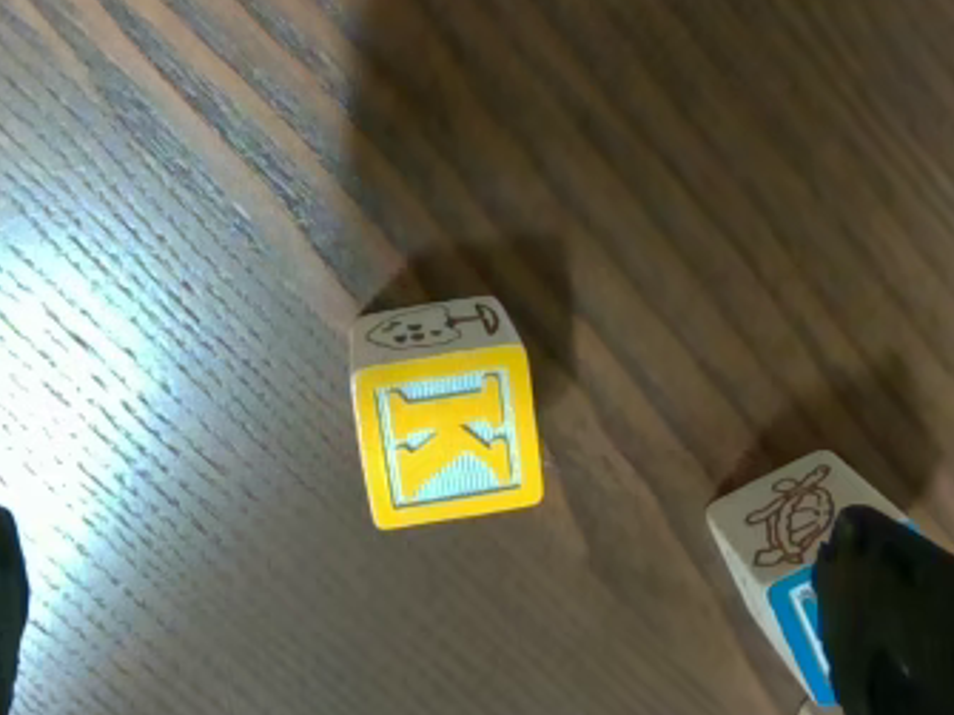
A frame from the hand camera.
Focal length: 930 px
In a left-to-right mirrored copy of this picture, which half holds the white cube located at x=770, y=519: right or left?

left

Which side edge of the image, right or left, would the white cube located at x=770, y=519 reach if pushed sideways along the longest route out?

left

